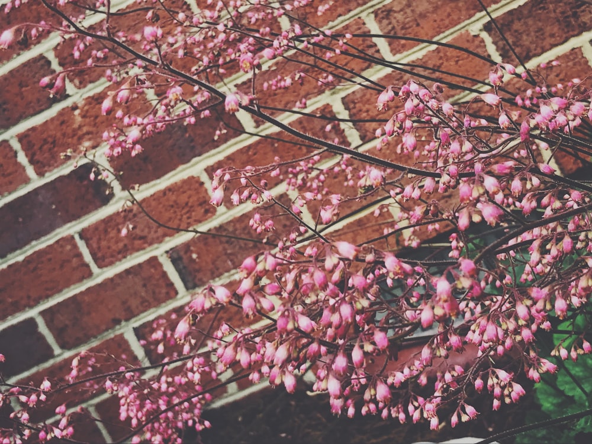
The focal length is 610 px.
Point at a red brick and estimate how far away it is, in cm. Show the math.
Location: (424, 69)
Edges: (350, 116), (484, 47)
Span in the image = √((484 − 350)² + (116 − 47)²) = 151 px
Real span ≈ 19.5 cm
Distance from the camera = focal length × real span / span in the image = 610 × 19.5 / 151 = 78.8 cm
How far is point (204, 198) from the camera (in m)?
0.827
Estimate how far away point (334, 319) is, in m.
0.479
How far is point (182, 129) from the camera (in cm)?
82.5
